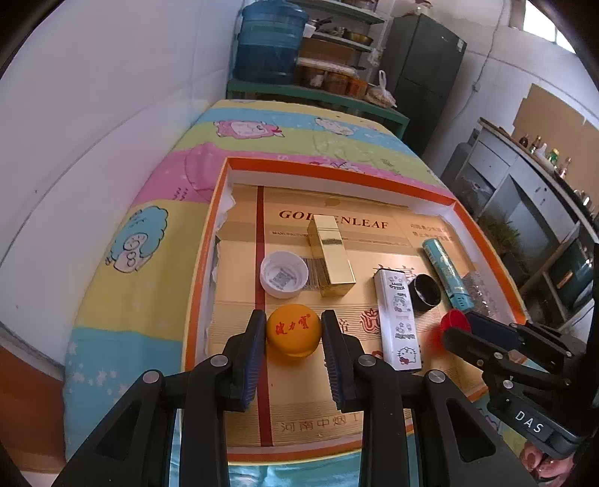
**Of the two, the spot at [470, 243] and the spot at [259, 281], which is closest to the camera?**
The spot at [259, 281], by the look of it.

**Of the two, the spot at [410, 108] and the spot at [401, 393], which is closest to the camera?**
The spot at [401, 393], by the look of it.

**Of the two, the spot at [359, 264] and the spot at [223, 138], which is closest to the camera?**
The spot at [359, 264], by the look of it.

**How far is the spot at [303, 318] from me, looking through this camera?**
Roughly 119 millimeters.

